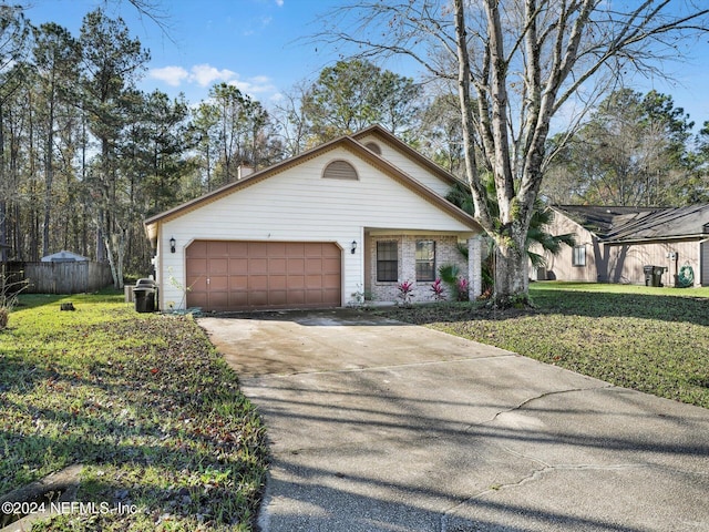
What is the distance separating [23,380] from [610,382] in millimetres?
7284

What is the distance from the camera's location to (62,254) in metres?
24.0

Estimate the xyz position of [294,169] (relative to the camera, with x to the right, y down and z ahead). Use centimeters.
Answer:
(-183, -294, 1316)

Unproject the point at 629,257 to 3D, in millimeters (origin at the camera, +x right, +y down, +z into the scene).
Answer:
(14400, -435, 22656)

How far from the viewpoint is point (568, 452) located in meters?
3.53

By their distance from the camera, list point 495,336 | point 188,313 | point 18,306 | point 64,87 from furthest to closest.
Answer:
point 64,87 → point 18,306 → point 188,313 → point 495,336

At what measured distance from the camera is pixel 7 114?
83.3ft

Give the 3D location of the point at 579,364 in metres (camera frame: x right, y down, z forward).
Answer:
(3.29, 1.43, 6.31)

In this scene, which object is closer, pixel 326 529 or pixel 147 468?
pixel 326 529

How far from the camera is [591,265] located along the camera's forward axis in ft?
82.4

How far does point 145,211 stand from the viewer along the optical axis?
2633cm

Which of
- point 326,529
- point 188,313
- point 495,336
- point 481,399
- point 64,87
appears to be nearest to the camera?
point 326,529

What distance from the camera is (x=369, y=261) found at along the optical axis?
14891 mm

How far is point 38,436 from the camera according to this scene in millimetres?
3682

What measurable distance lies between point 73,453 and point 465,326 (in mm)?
7873

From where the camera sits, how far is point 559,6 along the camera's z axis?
1220 cm

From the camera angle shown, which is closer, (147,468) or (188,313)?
(147,468)

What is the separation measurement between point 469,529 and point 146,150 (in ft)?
91.0

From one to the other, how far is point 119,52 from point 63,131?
6.64 m

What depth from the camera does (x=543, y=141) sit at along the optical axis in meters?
11.4

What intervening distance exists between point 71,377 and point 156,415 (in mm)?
2089

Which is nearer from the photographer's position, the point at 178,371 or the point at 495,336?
the point at 178,371

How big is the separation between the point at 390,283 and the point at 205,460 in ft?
39.3
